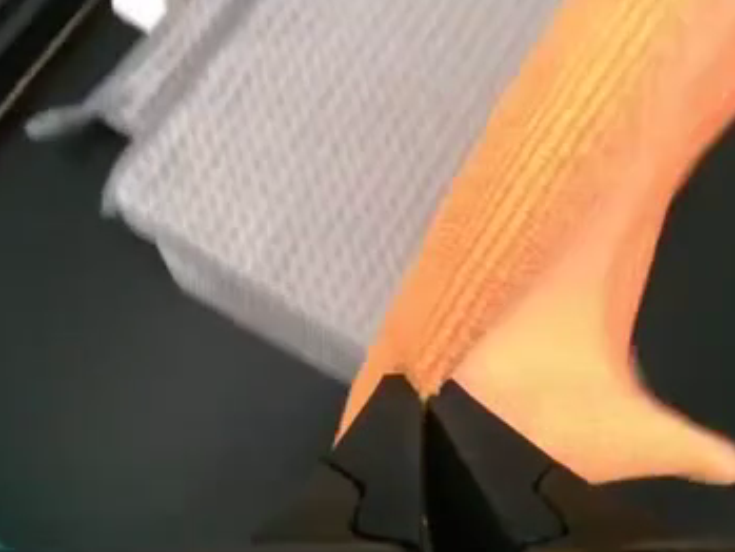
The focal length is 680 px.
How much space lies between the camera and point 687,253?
263 mm

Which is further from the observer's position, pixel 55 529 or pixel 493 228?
pixel 55 529

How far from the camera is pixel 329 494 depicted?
0.07m

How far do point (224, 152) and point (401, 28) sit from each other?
0.280ft

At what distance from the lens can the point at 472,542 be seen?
0.07m

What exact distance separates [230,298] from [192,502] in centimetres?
7.4

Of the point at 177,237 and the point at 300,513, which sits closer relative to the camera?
the point at 300,513

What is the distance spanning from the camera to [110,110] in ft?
0.85

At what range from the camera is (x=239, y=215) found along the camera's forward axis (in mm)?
251

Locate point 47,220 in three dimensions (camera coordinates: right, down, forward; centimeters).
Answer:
(-12.4, -2.2, 26.1)

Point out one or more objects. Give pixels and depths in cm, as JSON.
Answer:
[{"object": "folded white-grey towel", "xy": [312, 161], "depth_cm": 25.7}]

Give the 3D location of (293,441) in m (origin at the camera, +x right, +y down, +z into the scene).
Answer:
(-0.027, 0.060, 0.244)

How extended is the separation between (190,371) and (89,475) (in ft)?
0.17

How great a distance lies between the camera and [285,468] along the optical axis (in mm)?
242

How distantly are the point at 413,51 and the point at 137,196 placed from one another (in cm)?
11.9

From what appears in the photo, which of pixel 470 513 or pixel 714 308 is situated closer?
pixel 470 513

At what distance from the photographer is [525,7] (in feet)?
0.89

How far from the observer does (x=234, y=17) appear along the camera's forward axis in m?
0.27
